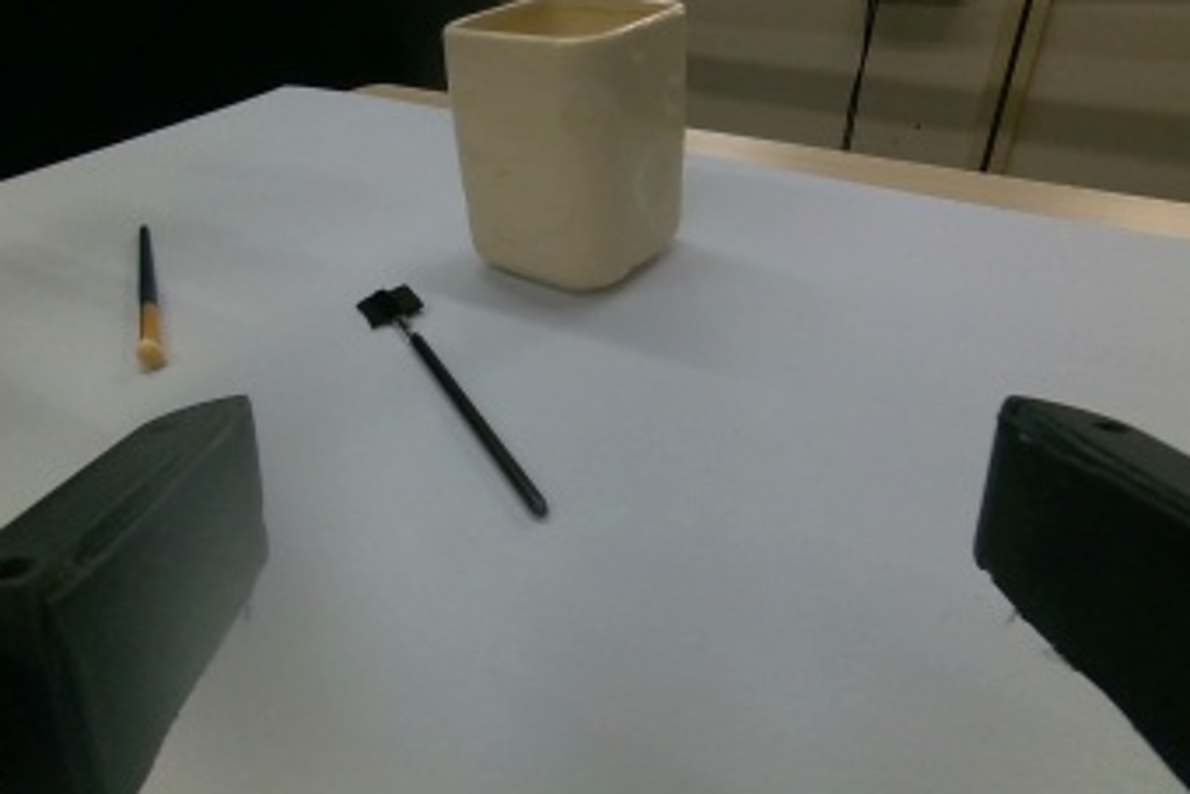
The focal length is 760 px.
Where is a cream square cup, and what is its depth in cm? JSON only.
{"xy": [565, 127], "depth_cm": 29.2}
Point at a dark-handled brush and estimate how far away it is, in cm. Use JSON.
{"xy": [145, 299], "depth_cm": 35.2}
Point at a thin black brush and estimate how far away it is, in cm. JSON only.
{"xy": [467, 414], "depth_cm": 27.2}
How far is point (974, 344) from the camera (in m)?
0.291
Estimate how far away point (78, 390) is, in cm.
30.9
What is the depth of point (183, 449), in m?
0.077
